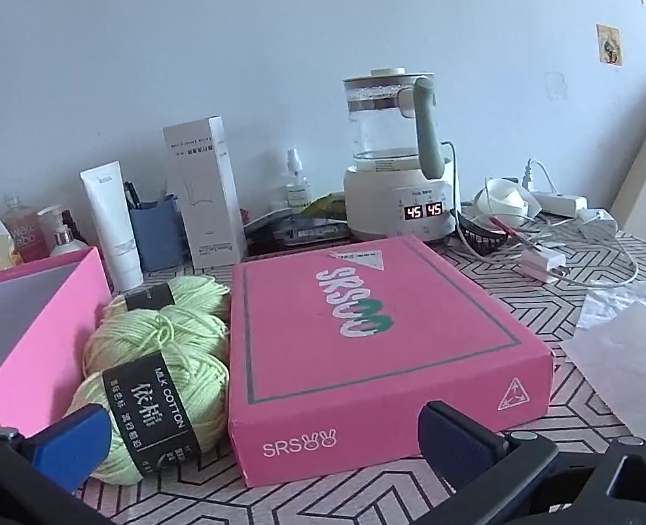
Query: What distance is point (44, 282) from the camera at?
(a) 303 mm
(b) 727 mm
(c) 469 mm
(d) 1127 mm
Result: (c) 469 mm
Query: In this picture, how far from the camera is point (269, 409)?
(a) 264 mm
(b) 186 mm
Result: (a) 264 mm
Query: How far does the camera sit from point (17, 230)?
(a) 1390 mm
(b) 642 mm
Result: (b) 642 mm
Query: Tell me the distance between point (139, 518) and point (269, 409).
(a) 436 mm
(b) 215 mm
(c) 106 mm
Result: (c) 106 mm
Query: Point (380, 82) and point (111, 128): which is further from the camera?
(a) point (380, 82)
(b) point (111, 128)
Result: (b) point (111, 128)
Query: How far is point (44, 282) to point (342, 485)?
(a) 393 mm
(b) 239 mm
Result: (a) 393 mm
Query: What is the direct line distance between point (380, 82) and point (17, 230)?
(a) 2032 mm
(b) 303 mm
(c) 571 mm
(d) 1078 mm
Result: (c) 571 mm
